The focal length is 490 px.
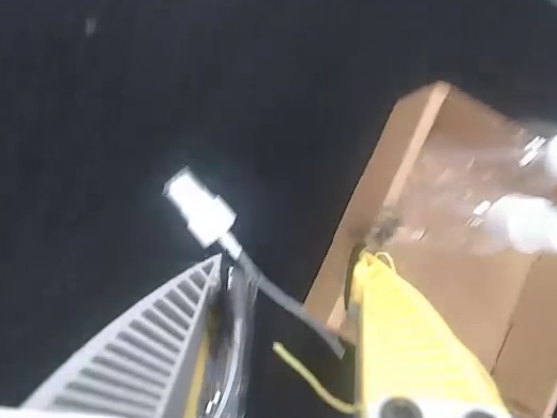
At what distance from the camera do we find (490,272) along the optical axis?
344 millimetres

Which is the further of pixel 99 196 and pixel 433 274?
pixel 433 274

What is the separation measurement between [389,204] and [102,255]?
0.170 metres

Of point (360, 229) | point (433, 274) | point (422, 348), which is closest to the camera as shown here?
point (422, 348)

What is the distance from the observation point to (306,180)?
31.5cm

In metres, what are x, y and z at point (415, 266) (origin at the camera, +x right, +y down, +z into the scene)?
(0.092, 0.039, 0.331)

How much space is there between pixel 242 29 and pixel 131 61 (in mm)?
72

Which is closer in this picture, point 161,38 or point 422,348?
point 422,348

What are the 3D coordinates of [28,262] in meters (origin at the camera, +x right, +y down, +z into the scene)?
(-0.143, 0.030, 0.280)

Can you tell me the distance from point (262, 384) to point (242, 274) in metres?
0.070

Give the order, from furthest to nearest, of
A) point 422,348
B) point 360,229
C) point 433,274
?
point 433,274, point 360,229, point 422,348

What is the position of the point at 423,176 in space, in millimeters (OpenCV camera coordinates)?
(99, -22, 332)

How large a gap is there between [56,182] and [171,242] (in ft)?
0.246

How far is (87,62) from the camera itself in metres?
0.285

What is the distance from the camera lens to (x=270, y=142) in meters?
0.309

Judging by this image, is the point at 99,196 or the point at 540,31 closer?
the point at 99,196

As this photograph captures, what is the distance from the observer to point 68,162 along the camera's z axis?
0.931 ft

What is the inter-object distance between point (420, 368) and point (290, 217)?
0.739 ft

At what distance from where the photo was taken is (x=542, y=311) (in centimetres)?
32.9

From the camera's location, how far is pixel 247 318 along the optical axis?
1.011 feet

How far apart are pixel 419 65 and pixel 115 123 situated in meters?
0.205

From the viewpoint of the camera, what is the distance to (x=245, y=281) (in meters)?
0.307

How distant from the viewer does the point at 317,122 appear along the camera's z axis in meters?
0.316
